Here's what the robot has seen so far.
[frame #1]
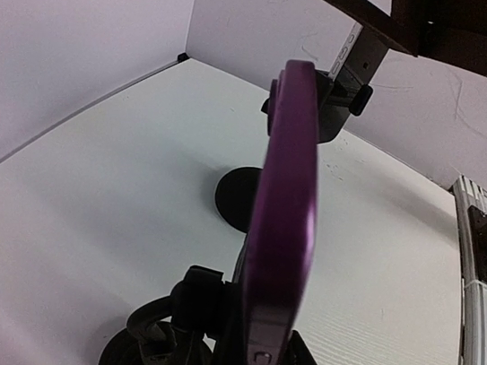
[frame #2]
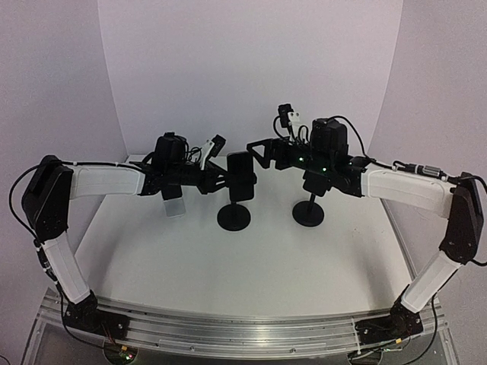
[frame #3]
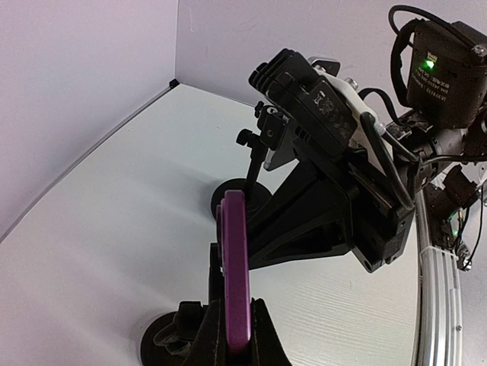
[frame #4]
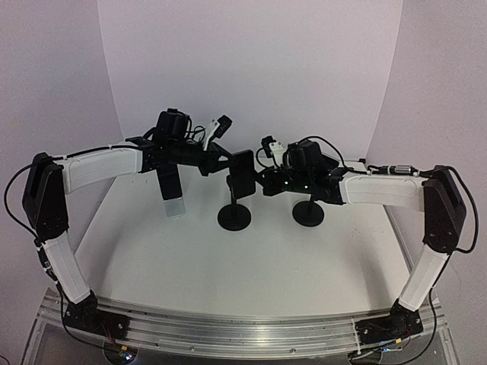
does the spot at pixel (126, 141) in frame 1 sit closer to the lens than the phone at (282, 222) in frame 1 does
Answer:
nope
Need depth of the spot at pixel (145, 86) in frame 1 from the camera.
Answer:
57.0 centimeters
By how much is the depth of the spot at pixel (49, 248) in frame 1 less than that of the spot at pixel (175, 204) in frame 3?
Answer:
14.3 centimeters
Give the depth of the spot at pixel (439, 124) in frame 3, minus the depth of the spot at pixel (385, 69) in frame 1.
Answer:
-42.3 centimeters
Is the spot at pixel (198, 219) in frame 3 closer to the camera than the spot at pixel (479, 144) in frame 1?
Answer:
yep
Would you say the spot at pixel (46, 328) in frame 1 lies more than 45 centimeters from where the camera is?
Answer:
nope
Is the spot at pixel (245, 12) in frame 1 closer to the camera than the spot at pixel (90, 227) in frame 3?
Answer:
nope
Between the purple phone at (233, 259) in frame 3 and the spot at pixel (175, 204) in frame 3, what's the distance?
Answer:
37.0 centimeters
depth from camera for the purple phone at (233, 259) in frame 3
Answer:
8.3 centimeters
